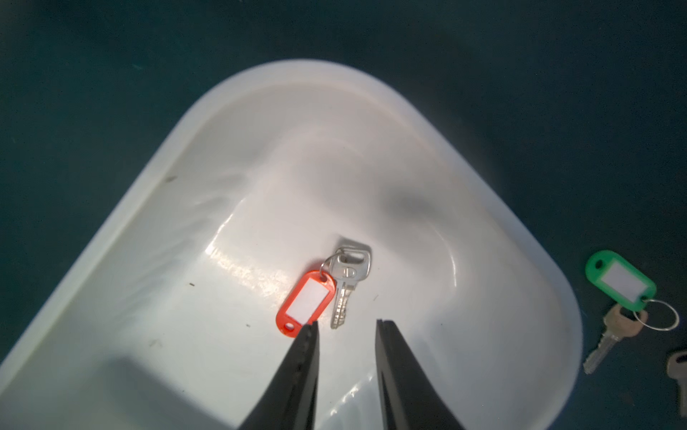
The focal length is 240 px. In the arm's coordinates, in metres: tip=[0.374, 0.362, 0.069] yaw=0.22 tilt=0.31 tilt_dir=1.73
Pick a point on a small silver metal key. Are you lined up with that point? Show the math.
Small silver metal key: pixel (348, 277)
Where the gripper would land: (341, 285)
Offset right in the picture ≈ 0.003 m
Offset up in the picture ≈ 0.004 m
Picture right, in the arm's axes = (cos(yaw), sin(yaw)) = (cos(0.22), sin(0.22)) = (0.976, 0.218)
Picture up, in the arm's axes = (-sin(yaw), cos(yaw)) = (-0.218, 0.976)
Move = offset right × picture right + offset up × picture up = 0.003 × (0.976, 0.218) + 0.004 × (-0.218, 0.976) = (0.002, 0.005) m
Goal = tip + move = (0.374, 0.362) + (0.002, 0.005) = (0.376, 0.367) m
Length of the move = √(0.002² + 0.005²) = 0.005 m
Lined up (within 0.02 m)? 0.005 < 0.02, so yes
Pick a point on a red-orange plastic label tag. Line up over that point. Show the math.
Red-orange plastic label tag: pixel (305, 302)
Where the gripper would land: (341, 285)
Offset right in the picture ≈ -0.023 m
Offset up in the picture ≈ -0.010 m
Picture right, in the arm's axes = (cos(yaw), sin(yaw)) = (cos(0.22), sin(0.22)) = (0.976, 0.218)
Picture up, in the arm's axes = (-sin(yaw), cos(yaw)) = (-0.218, 0.976)
Move = offset right × picture right + offset up × picture up = -0.023 × (0.976, 0.218) + (-0.010) × (-0.218, 0.976) = (-0.020, -0.015) m
Goal = tip + move = (0.374, 0.362) + (-0.020, -0.015) = (0.354, 0.347) m
Length of the move = √((-0.020)² + (-0.015)²) = 0.025 m
Lined up to begin with (within 0.02 m)? 0.025 ≥ 0.02, so no
